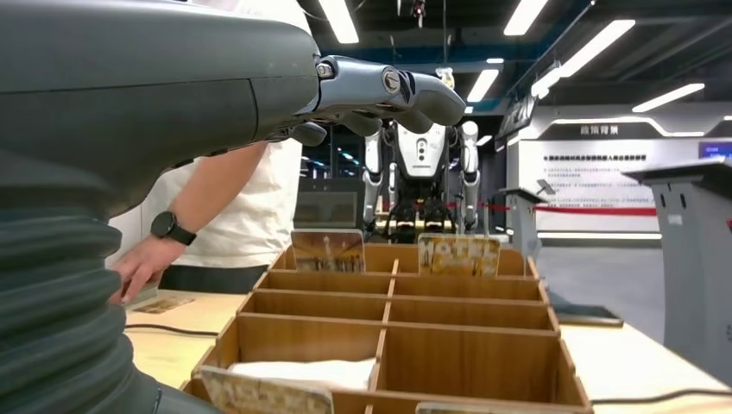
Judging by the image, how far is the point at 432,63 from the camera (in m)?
2.723

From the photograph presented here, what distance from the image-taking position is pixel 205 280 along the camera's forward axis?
67.1 cm

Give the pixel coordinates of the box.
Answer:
[467,346]

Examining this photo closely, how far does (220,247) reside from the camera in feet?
2.187
